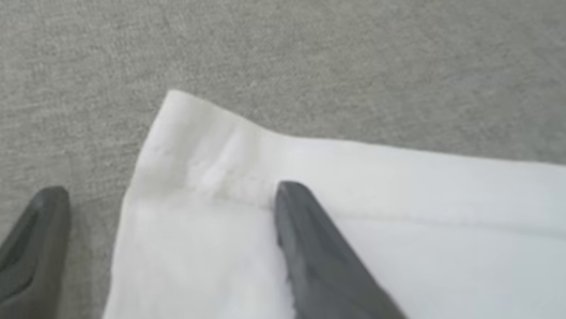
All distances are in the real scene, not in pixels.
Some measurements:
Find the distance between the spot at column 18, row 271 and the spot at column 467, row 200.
8.2cm
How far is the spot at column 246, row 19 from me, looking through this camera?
13.8cm
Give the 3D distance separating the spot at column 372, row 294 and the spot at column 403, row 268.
2.1cm
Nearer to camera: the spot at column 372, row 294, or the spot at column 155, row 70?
the spot at column 372, row 294
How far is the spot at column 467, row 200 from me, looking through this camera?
10.8cm
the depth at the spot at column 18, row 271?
7.4cm
